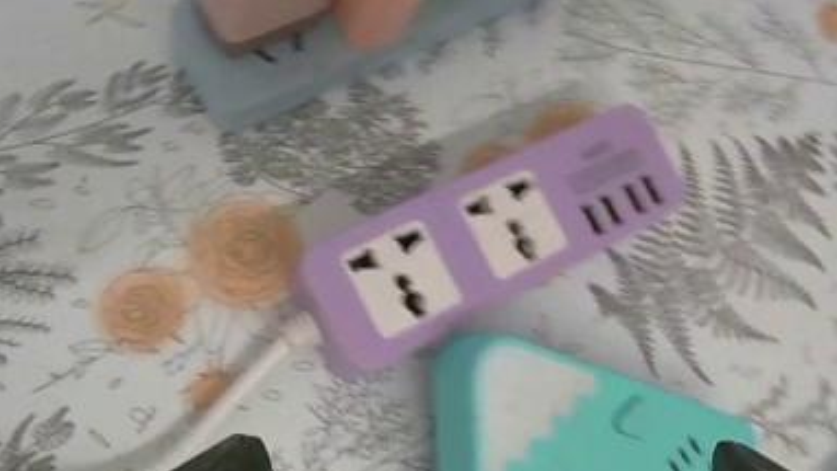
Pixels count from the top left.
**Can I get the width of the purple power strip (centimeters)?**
about 4.7 cm

